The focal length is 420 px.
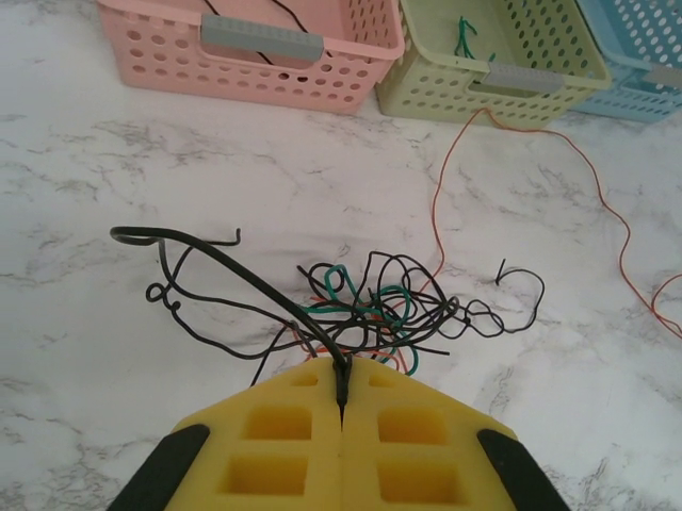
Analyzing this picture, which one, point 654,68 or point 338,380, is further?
point 654,68

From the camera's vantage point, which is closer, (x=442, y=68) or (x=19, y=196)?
(x=19, y=196)

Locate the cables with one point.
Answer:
[394,309]

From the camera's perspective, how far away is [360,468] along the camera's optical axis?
0.056m

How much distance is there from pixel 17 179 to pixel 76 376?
0.446ft

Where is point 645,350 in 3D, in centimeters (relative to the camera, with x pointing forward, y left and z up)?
(38.1, -28.3, -8.9)

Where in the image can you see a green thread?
(461, 33)

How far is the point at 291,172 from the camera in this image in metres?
0.334

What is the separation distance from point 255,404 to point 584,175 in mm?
483

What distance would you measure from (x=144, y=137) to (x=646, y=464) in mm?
472

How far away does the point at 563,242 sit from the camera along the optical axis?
0.400m

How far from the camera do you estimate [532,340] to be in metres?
0.346

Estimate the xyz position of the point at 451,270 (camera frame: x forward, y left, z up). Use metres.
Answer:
(0.346, -0.093, -0.014)

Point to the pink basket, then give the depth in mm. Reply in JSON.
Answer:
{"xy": [320, 91], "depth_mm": 336}

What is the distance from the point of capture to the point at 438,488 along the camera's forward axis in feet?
0.200

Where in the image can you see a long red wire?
[433,214]

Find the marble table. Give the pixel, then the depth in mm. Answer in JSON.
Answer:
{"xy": [128, 160], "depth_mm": 296}

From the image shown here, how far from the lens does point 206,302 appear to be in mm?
276

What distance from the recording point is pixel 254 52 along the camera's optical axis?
12.96 inches

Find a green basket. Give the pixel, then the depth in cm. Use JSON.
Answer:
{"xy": [448, 101], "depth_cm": 37.2}

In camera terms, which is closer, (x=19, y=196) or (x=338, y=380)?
(x=338, y=380)

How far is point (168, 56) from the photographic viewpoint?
0.938 ft

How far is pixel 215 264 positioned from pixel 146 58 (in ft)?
0.497
